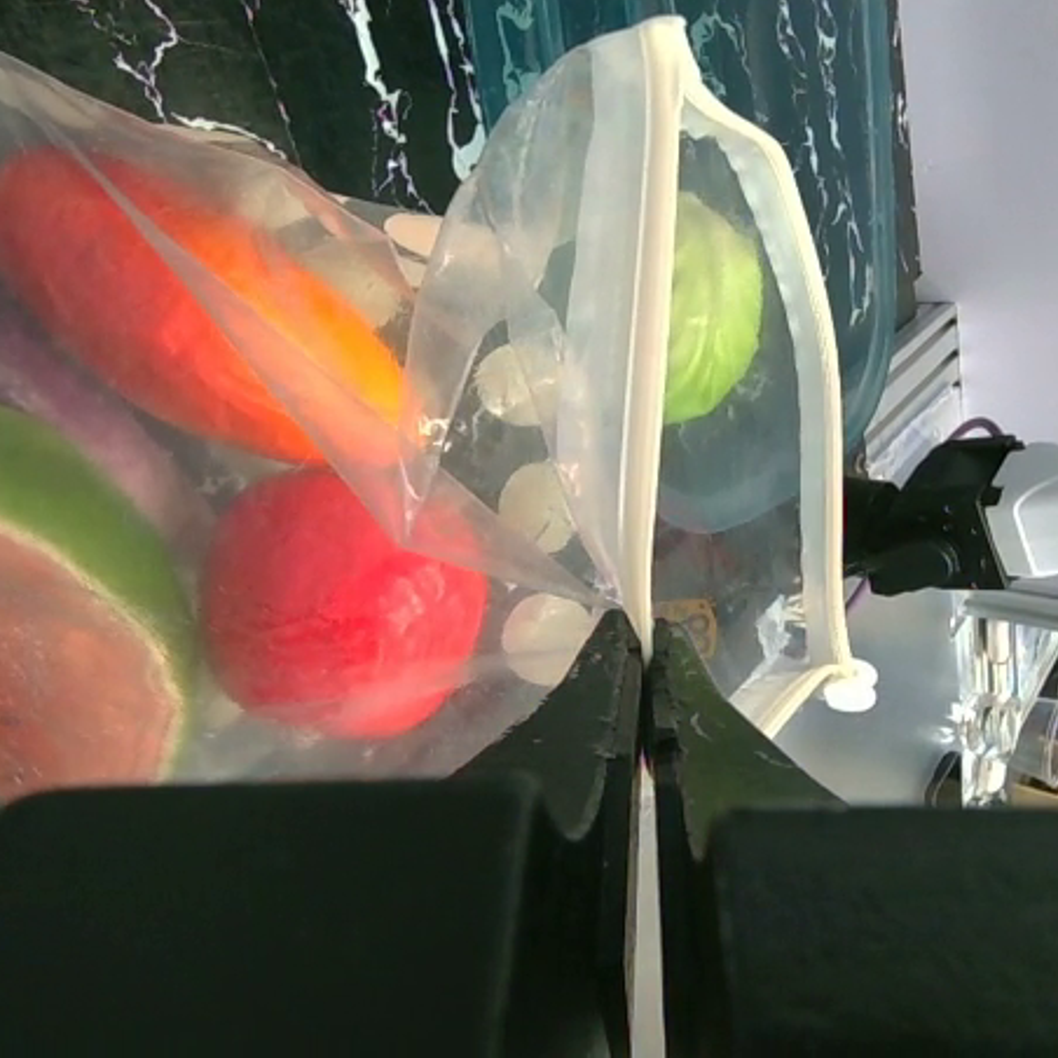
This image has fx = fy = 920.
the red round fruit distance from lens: 24 cm.
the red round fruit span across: 7 cm.
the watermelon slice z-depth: 21 cm.
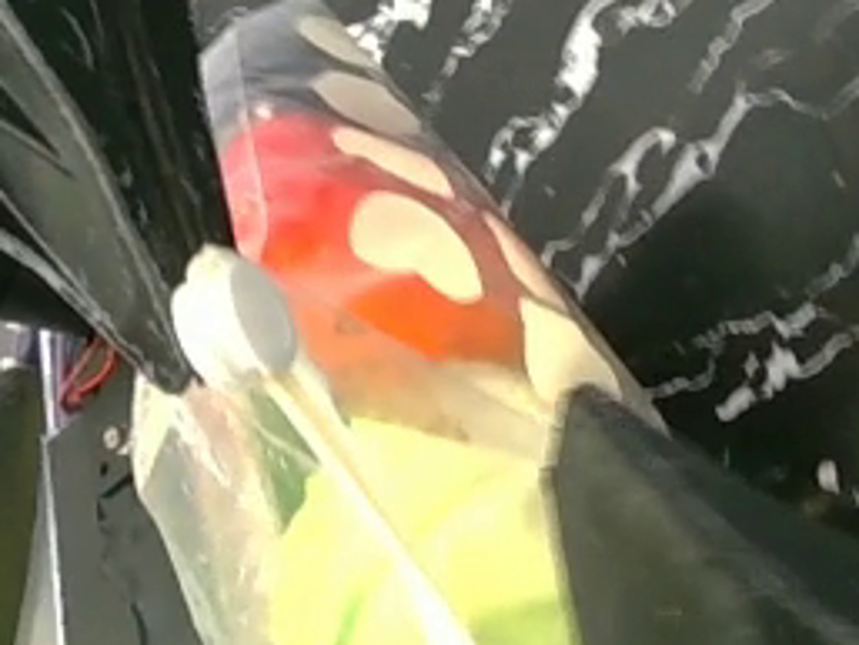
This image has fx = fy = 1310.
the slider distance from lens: 17 cm.
